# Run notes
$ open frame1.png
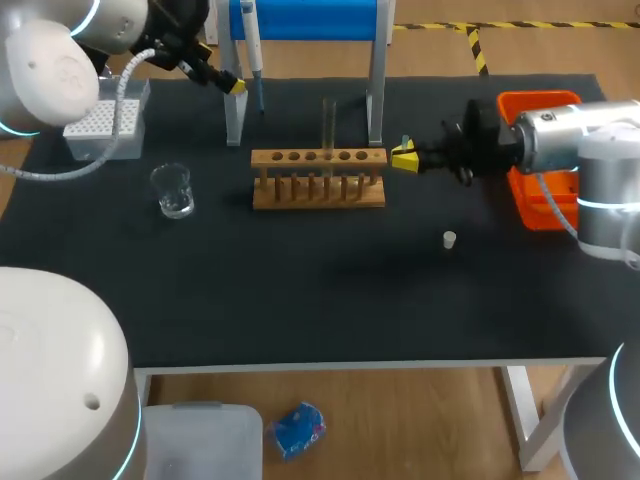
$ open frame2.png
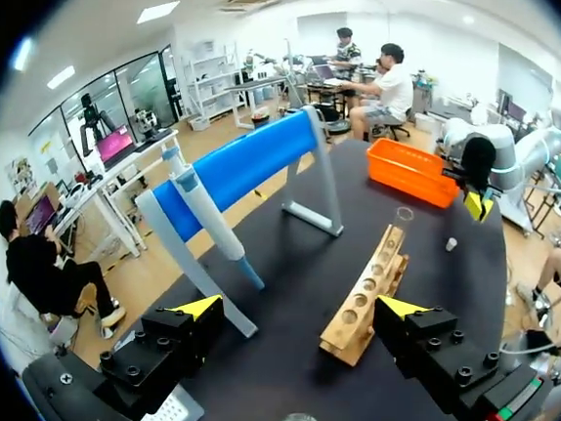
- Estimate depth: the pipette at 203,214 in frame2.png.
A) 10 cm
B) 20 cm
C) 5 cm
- B)
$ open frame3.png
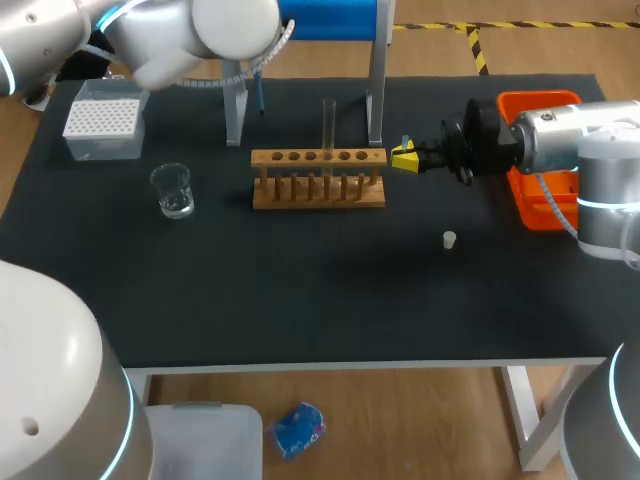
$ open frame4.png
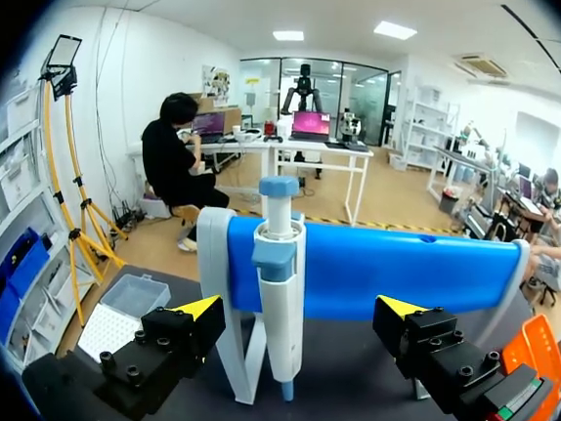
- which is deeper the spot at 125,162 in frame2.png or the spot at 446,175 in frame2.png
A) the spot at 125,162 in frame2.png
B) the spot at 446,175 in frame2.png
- A)
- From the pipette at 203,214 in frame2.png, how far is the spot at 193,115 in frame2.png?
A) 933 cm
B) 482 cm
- B)
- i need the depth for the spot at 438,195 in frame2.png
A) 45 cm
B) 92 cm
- A)
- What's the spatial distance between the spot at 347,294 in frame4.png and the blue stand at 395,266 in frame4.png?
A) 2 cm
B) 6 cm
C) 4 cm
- C)
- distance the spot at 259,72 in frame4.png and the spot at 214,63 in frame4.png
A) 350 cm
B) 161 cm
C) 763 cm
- B)
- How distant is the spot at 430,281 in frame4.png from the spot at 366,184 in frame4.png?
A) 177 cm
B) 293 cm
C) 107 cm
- B)
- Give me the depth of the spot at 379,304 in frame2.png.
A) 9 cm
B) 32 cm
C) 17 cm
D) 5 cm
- A)
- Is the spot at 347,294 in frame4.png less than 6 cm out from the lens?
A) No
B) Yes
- A)
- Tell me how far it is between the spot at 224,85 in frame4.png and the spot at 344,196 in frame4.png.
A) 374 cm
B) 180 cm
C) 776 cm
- A)
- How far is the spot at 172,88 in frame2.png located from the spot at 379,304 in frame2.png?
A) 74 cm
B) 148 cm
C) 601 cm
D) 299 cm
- C)
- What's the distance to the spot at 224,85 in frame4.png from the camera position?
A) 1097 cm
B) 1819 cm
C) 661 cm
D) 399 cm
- D)
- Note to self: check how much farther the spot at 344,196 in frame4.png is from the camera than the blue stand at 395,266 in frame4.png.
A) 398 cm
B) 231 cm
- B)
